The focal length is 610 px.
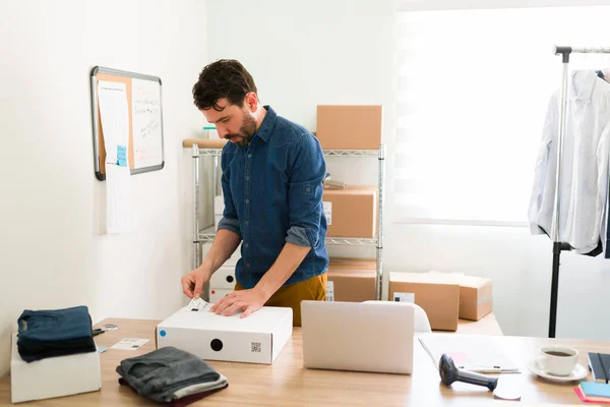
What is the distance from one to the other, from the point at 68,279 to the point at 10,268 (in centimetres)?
34

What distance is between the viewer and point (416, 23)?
3607mm

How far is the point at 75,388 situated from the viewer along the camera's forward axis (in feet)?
5.31

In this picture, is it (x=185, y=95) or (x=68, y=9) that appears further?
(x=185, y=95)

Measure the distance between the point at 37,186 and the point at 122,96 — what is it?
0.69m

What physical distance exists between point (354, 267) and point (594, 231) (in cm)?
128

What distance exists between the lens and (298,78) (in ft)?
12.3

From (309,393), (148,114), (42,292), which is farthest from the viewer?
(148,114)

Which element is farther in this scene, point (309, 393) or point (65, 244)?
point (65, 244)

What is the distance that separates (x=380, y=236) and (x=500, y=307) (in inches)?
39.7

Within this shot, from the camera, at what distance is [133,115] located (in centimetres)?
271

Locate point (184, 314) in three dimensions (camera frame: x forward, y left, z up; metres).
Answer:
(1.92, 0.38, -0.35)

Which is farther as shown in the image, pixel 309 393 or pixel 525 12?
pixel 525 12

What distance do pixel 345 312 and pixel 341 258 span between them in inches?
83.7

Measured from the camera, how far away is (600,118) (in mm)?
2992

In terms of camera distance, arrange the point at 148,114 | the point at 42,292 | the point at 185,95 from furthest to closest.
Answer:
the point at 185,95 → the point at 148,114 → the point at 42,292

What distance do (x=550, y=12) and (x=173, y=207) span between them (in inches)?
94.8

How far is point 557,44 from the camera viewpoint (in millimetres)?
3486

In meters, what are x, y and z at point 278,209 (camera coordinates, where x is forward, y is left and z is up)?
(2.15, 0.10, -0.02)

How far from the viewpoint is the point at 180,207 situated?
10.9 feet

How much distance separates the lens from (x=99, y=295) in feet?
8.08

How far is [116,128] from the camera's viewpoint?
252 cm

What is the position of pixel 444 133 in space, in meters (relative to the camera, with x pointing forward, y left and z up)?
(3.65, -0.84, 0.42)
